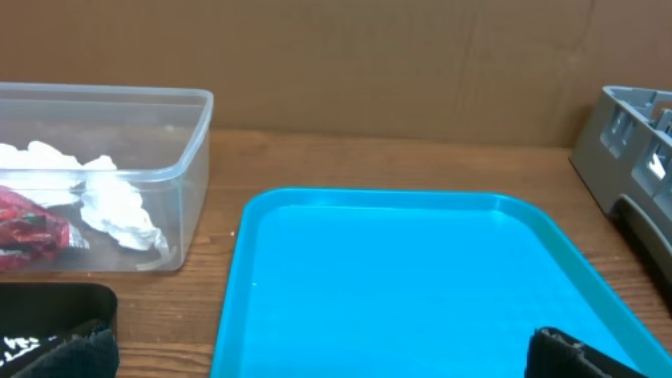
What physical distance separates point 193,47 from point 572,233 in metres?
0.500

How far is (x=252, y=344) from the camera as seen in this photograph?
0.292m

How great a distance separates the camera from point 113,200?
0.302 meters

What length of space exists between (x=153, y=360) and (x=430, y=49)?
0.478m

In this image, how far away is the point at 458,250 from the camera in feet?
1.319

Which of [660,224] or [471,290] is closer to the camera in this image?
[471,290]

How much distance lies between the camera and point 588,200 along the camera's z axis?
1.662ft

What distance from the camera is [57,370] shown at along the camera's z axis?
7.3cm

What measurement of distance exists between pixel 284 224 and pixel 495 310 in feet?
0.657

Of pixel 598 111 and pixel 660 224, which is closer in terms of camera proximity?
pixel 660 224

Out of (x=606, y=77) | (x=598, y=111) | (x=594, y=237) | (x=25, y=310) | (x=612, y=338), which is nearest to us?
(x=25, y=310)

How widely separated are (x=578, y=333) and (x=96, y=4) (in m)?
0.626

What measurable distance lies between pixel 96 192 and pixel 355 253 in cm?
21.3

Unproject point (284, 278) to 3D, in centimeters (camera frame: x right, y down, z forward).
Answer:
(-4.3, 7.3, 35.1)

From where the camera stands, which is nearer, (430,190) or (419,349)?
(419,349)

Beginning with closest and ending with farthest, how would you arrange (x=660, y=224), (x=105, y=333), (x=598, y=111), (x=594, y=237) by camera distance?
(x=105, y=333), (x=660, y=224), (x=594, y=237), (x=598, y=111)

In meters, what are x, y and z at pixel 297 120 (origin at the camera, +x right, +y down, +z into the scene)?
(-0.055, -0.097, 0.613)

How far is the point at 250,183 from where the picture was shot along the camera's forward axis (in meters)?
0.486

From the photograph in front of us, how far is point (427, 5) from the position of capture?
54.0 centimetres

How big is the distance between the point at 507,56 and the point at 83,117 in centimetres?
51.4

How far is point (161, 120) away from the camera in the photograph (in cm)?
44.1

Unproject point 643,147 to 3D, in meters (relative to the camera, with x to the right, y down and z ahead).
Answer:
(0.312, -0.043, 0.444)

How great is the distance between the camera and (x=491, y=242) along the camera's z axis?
41.7cm
